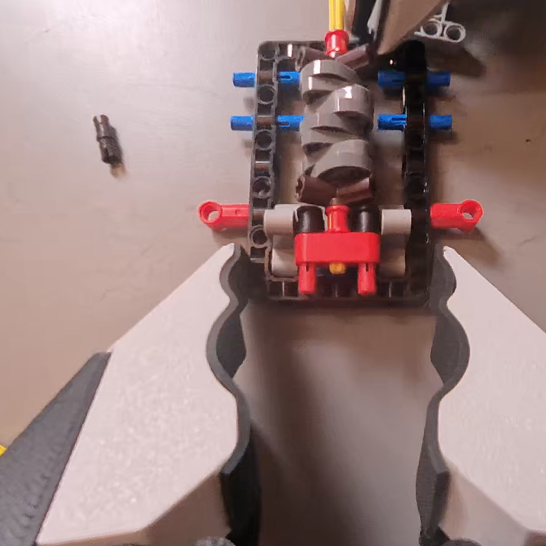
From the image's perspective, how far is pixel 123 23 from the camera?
0.619 feet

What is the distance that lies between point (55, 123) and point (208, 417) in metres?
0.141

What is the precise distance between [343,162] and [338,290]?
0.124ft

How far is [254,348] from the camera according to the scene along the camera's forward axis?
0.152 meters

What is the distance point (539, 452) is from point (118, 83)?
175mm

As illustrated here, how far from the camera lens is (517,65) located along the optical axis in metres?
0.162

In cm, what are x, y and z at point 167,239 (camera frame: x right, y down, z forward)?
(-3.3, -1.0, 16.5)

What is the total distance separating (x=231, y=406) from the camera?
0.082 metres

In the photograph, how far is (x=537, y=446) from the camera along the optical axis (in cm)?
6.8

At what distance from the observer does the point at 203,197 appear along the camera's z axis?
0.167 metres

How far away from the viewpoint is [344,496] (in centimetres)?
13.7

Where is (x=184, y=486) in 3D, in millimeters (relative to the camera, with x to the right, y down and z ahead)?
(-12, 30, 69)

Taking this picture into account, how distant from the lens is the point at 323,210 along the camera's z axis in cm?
14.2

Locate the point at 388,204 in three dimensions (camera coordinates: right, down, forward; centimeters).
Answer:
(3.9, -2.2, 15.6)

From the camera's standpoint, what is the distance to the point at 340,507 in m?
0.136
